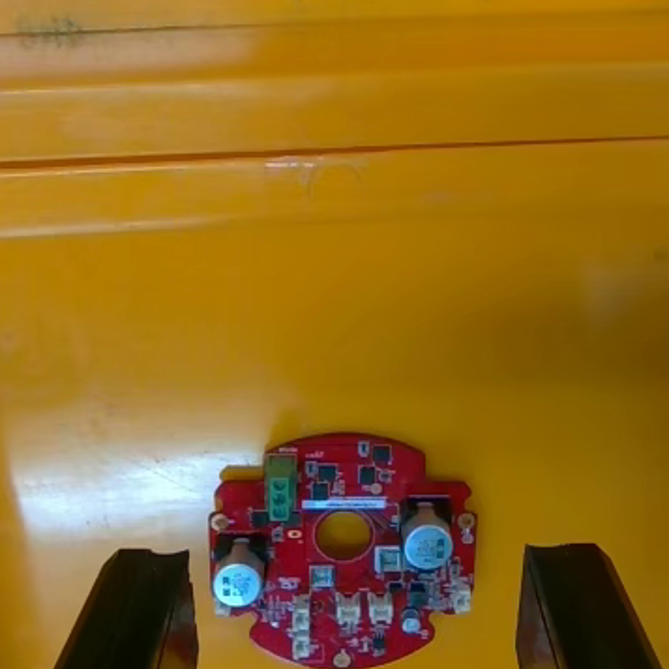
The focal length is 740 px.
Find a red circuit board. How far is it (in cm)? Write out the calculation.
Pixel: (373, 608)
Edges: (210, 551), (475, 551)
Apparent span = 475 - 210 = 265 px
Physical span: about 9.0 cm
Distance from the camera = focal length * physical span / apparent span = 740 * 9.0 / 265 = 25.1 cm
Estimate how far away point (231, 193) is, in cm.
14.9
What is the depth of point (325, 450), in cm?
24.6
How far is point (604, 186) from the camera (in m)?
0.151
